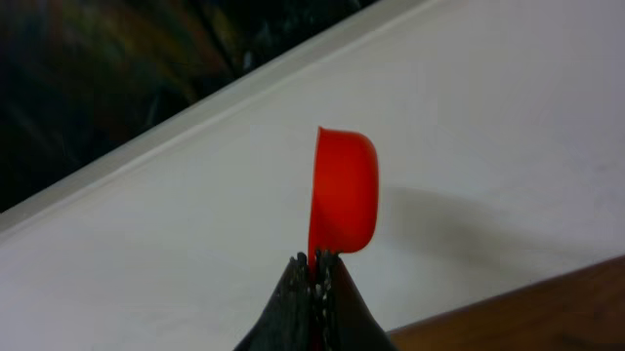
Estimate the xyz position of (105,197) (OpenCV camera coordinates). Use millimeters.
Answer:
(-238, 28, 368)

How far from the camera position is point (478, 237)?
369mm

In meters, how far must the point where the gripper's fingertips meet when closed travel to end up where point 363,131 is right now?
0.250

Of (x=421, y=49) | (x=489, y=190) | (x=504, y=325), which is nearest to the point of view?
(x=421, y=49)

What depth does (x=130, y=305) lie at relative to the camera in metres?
0.433

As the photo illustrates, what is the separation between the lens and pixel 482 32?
0.938 feet

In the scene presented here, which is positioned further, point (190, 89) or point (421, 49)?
point (190, 89)

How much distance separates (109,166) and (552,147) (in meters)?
0.489

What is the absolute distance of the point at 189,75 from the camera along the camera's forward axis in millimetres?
1557

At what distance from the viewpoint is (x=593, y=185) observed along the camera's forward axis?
13.39 inches

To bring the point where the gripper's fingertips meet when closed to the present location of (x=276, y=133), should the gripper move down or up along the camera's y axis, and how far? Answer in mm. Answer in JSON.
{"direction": "up", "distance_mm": 77}

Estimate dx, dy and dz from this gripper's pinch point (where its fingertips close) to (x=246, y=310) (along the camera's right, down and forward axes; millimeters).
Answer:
(-85, 152, 335)

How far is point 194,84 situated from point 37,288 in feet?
4.290

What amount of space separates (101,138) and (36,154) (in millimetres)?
263

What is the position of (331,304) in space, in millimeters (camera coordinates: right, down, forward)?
(5, 29, 70)

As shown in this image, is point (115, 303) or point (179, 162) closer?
point (179, 162)

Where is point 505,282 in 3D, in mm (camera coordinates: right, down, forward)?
(247, 137, 395)

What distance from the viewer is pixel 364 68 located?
0.302m

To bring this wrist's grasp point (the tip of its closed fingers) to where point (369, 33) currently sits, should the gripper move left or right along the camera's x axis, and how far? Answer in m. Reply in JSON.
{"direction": "right", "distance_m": 0.056}

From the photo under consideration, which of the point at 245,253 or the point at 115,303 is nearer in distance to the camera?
the point at 245,253

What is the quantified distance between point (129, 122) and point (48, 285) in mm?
1378

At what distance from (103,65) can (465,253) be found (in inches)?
72.47

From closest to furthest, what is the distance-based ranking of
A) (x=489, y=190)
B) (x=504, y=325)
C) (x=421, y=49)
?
(x=421, y=49), (x=489, y=190), (x=504, y=325)

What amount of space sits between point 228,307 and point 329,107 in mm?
302

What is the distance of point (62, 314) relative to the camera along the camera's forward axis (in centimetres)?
44.4

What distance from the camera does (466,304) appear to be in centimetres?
41.2

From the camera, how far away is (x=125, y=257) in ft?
1.314
